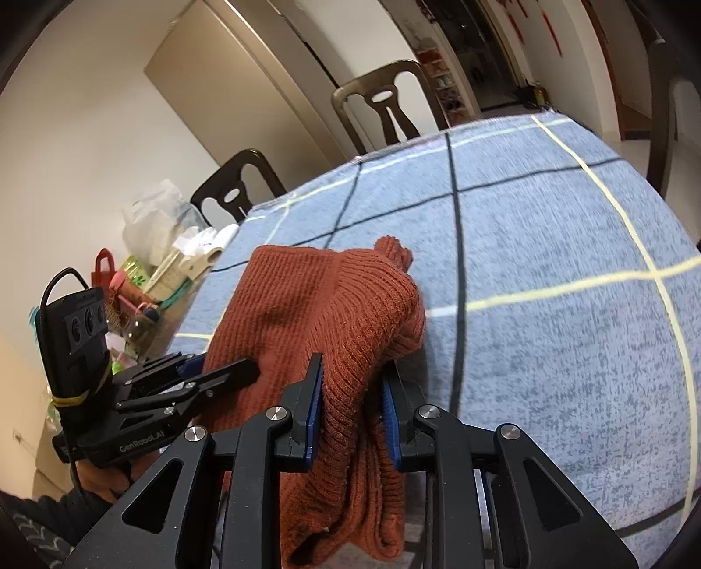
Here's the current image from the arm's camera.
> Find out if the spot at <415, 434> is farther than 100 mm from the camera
No
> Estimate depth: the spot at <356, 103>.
About 1021 mm
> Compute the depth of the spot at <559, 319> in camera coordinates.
About 127 mm
